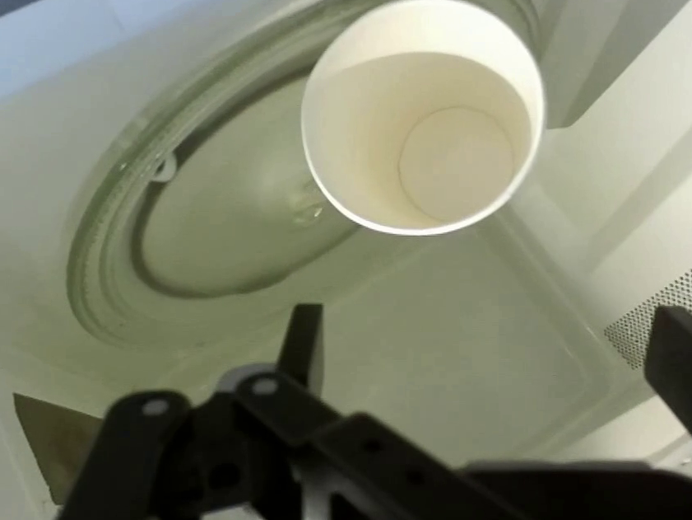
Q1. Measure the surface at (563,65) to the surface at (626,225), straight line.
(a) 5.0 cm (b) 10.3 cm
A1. (b)

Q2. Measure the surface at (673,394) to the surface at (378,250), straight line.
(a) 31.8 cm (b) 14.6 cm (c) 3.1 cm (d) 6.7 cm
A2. (a)

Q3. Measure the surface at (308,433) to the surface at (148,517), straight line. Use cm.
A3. 2.5 cm

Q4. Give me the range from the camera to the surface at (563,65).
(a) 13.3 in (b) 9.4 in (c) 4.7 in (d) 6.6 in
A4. (a)

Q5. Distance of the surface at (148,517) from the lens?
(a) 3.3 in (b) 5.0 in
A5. (a)

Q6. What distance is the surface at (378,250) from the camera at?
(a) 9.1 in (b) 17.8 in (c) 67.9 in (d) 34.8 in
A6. (b)

